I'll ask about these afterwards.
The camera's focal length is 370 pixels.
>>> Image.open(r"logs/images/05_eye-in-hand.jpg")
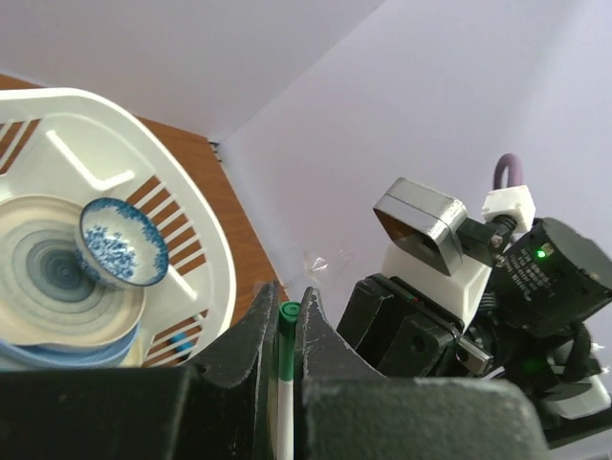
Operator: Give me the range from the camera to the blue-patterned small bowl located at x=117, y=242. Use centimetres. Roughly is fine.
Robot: 47 centimeters
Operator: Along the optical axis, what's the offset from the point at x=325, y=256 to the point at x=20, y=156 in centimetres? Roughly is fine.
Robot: -50 centimeters
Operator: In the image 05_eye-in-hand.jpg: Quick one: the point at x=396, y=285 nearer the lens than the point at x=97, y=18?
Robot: yep
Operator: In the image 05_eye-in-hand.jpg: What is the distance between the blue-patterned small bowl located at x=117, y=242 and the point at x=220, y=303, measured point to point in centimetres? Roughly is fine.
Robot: 16 centimeters
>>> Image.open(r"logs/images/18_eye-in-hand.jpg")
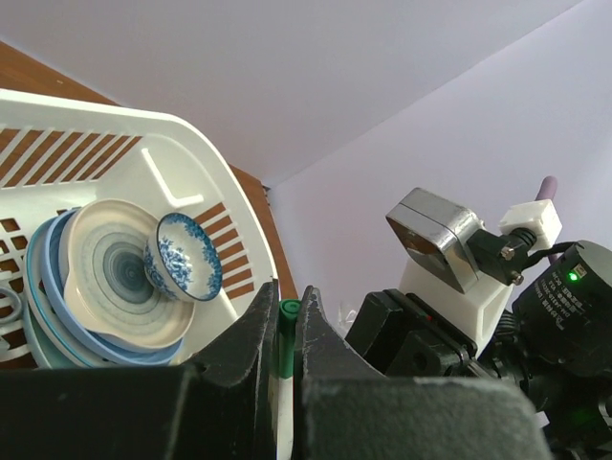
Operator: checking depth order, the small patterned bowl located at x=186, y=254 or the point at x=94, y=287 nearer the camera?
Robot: the point at x=94, y=287
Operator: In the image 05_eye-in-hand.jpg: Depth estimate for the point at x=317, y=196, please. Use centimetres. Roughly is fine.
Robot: 94 centimeters
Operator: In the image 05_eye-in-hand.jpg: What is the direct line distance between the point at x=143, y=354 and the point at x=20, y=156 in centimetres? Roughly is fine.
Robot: 28 centimeters
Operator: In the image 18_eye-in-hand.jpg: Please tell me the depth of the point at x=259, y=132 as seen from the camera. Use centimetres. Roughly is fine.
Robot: 88 centimeters
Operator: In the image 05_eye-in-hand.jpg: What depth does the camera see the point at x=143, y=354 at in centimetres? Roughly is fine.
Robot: 47 centimeters
